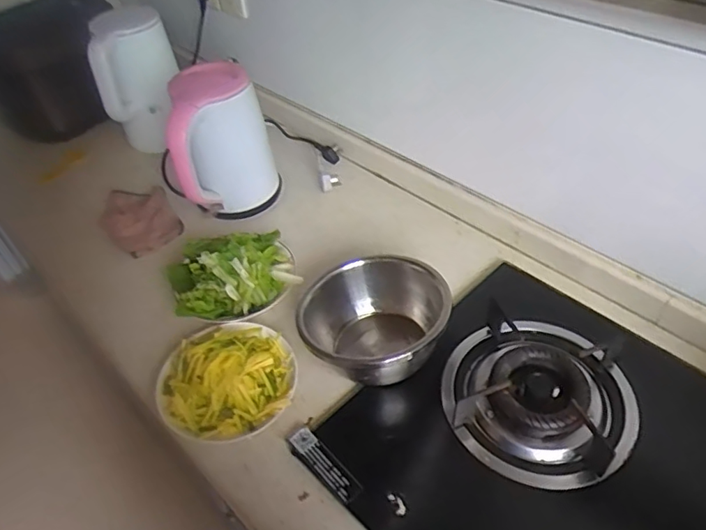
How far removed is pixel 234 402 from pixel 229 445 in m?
0.054

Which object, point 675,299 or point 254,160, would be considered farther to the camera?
point 254,160

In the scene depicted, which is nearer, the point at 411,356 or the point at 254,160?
the point at 411,356

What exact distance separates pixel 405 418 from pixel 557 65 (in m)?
1.241

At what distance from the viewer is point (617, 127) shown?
1607 mm

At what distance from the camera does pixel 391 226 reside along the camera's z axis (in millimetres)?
991

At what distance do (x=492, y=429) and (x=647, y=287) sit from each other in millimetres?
301

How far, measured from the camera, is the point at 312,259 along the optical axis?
0.989m

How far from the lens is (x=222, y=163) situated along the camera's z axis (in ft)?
3.420

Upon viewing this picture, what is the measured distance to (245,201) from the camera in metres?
1.124

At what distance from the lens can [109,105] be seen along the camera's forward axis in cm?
124.5

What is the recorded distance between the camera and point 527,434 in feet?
2.151

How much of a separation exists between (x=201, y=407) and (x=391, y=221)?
473 millimetres

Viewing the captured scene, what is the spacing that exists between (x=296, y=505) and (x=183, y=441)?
0.165 m

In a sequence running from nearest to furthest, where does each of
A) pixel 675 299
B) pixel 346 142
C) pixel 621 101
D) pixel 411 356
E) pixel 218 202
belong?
pixel 411 356 → pixel 675 299 → pixel 218 202 → pixel 346 142 → pixel 621 101

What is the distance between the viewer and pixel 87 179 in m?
1.307

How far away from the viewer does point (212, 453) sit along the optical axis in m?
0.677

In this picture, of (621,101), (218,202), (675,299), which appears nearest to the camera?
(675,299)

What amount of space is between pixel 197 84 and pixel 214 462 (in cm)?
61.4

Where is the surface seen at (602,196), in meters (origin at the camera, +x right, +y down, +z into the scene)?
(0.809, -0.223, 1.784)

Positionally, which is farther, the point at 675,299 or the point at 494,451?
the point at 675,299

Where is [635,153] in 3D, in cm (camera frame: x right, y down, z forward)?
(82.2, -32.3, 159.8)

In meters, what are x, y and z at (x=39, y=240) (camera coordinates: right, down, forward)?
(-0.856, -0.066, 1.501)
